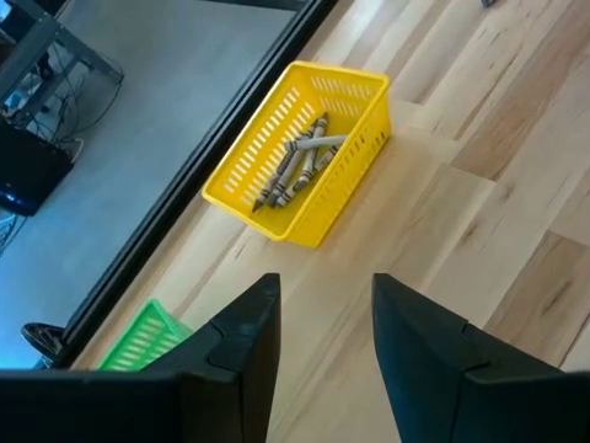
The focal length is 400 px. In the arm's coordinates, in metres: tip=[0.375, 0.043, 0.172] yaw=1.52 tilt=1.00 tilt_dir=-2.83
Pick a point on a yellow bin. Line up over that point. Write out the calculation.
Yellow bin: pixel (317, 87)
Spot straight below the gripper: (454, 392)
Error right in the image ≈ -0.060 m
Error up in the image ≈ 0.265 m
Image right, in the arm's axes = (cos(yaw), sin(yaw)) = (cos(1.52), sin(1.52)) = (0.051, 0.999)
Image up, in the arm's axes = (-sin(yaw), cos(yaw)) = (-0.999, 0.051)
Move = error right · image right + error up · image up = -0.060 · (0.051, 0.999) + 0.265 · (-0.999, 0.051) = (-0.268, -0.046) m
Goal = tip + move = (0.375, 0.043) + (-0.268, -0.046) = (0.107, -0.003) m
Length of the move = √((-0.268)² + (-0.046)²) = 0.272 m
Lined up already (within 0.02 m)? 0.272 ≥ 0.02, so no
